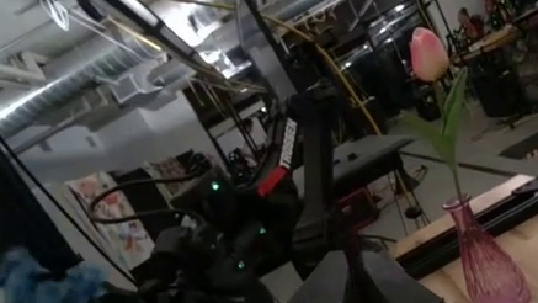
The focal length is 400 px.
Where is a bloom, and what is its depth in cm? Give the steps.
Location: (427, 49)
Opposite edges: (412, 55), (446, 52)
Span in pixels = √((446 − 412)² + (55 − 52)²) = 34 px
Physical span ≈ 3.1 cm
Distance = focal length × physical span / span in pixels = 400 × 3.1 / 34 = 36.5 cm
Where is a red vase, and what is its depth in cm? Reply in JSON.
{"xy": [499, 291], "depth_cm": 45.4}
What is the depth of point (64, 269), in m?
0.572
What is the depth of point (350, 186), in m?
1.010
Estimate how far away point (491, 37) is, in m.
4.540
